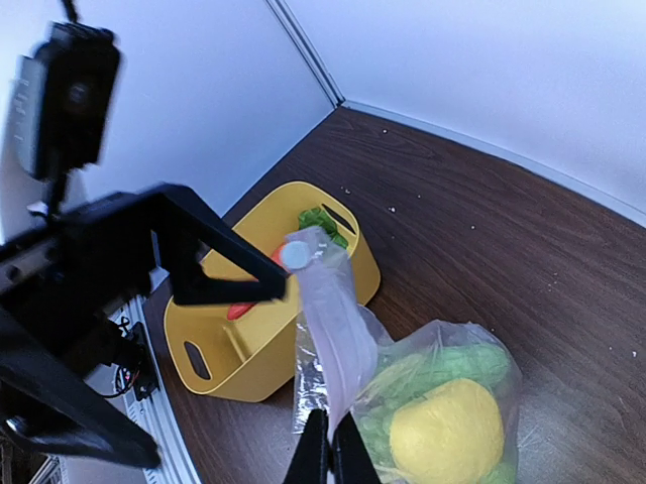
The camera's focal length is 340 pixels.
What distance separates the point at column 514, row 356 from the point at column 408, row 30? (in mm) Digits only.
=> 498
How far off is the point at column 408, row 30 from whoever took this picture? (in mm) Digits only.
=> 473
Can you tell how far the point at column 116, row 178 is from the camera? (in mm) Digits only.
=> 647
